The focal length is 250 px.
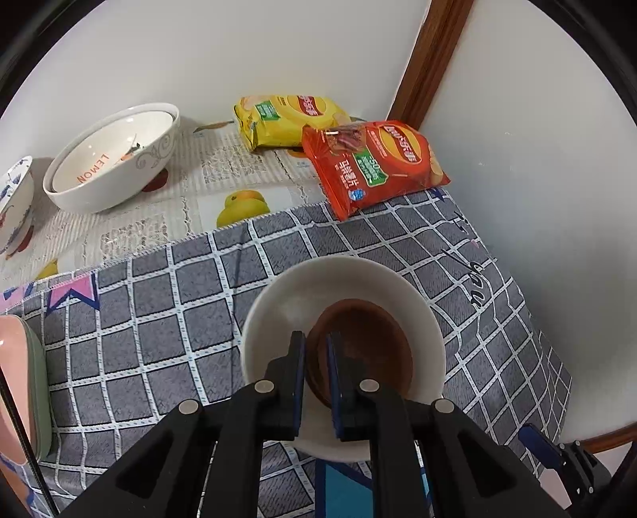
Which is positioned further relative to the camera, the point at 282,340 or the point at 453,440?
the point at 282,340

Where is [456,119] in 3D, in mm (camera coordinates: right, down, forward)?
(279, -310, 348)

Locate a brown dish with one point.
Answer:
(369, 343)

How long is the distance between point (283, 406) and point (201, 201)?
0.22 meters

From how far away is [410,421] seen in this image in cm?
6.6

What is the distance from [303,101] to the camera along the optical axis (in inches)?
11.42

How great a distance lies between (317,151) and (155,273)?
0.20m

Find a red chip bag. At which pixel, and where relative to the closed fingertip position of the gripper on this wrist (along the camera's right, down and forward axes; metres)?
(374,167), offset (0.064, -0.150, 0.104)

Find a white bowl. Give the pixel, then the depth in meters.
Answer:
(349, 275), 0.159 meters

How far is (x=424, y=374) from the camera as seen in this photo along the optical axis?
0.14 metres

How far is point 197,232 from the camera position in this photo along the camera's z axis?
20.6cm

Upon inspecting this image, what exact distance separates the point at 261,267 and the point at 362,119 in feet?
1.39

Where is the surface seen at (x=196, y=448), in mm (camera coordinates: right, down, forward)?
(-35, 51, 53)

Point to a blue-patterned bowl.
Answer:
(14, 202)

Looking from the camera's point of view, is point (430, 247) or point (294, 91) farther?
point (294, 91)

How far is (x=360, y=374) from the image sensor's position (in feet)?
0.29

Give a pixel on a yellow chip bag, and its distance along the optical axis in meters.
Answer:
[287,118], 0.265 meters

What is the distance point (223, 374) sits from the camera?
15.5 centimetres

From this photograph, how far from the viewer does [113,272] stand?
168 mm

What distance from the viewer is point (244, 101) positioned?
10.68 inches

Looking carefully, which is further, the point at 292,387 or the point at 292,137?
the point at 292,137

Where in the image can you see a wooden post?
(429, 60)

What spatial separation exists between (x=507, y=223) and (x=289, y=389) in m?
0.47
